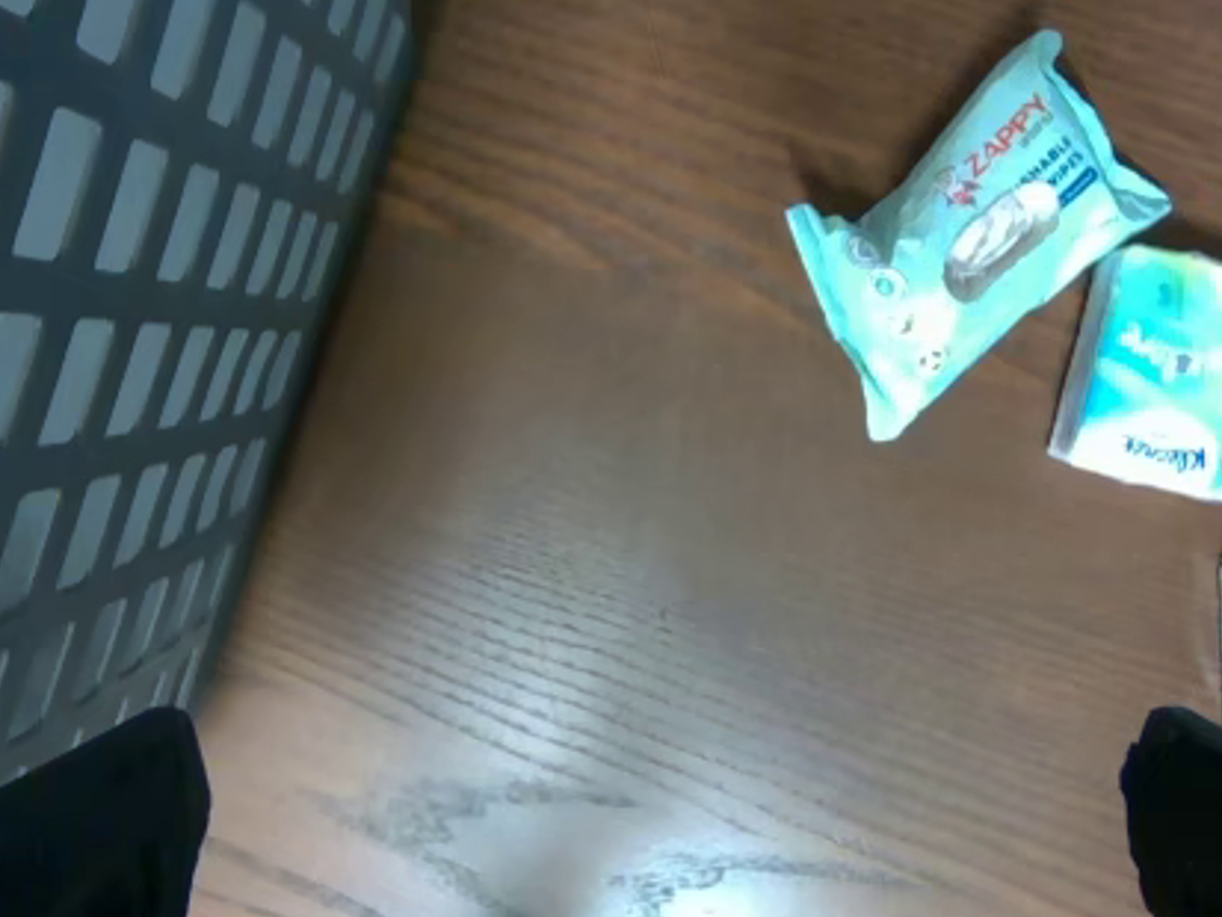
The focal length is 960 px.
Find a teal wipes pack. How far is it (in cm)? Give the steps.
Pixel: (1019, 202)
Edge pixels: (832, 330), (1107, 135)
Span in the image = √((1107 − 832)² + (330 − 135)²) = 337 px
Real span ≈ 10.4 cm
Depth = focal length × real span / span in the image = 960 × 10.4 / 337 = 29.6 cm
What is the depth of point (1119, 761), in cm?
33.7
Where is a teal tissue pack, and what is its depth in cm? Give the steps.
Pixel: (1185, 309)
Edge pixels: (1133, 480), (1199, 256)
Span in the image = √((1199 − 1133)² + (480 − 256)²) = 234 px
Real span ≈ 7.4 cm
Depth = focal length × real span / span in the image = 960 × 7.4 / 234 = 30.4 cm
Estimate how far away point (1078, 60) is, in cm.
32.9
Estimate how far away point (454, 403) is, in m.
0.35
